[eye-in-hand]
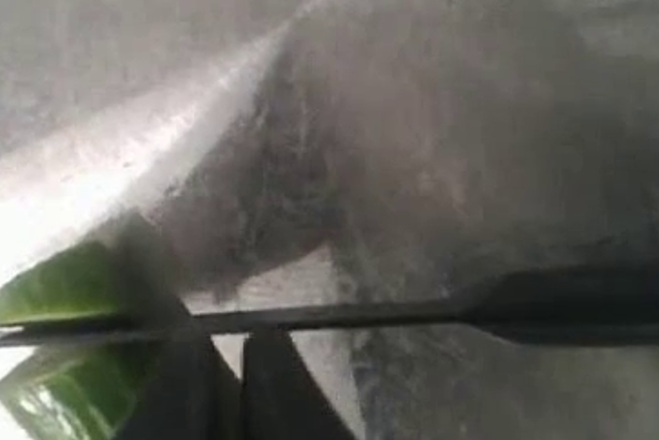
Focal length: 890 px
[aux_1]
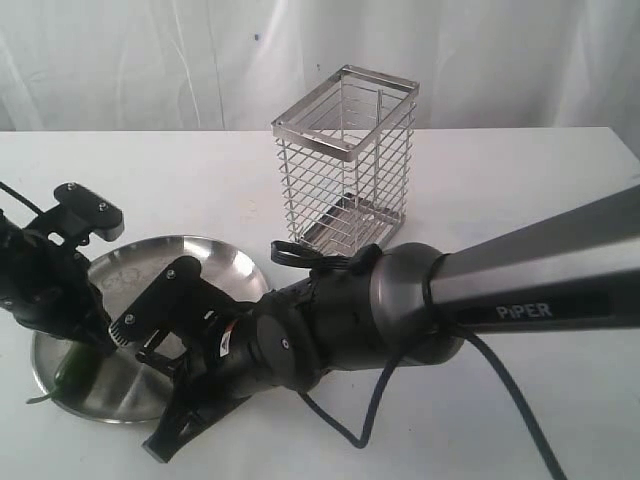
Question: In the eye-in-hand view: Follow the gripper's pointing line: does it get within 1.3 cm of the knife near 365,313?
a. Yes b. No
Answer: b

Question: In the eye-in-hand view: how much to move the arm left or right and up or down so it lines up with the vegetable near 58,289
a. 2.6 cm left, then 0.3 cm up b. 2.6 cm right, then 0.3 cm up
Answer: a

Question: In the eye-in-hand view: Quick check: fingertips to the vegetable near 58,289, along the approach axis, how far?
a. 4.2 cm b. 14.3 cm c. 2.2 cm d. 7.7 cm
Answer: c

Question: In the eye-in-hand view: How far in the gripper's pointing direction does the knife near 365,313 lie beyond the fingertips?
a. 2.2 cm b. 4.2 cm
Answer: b

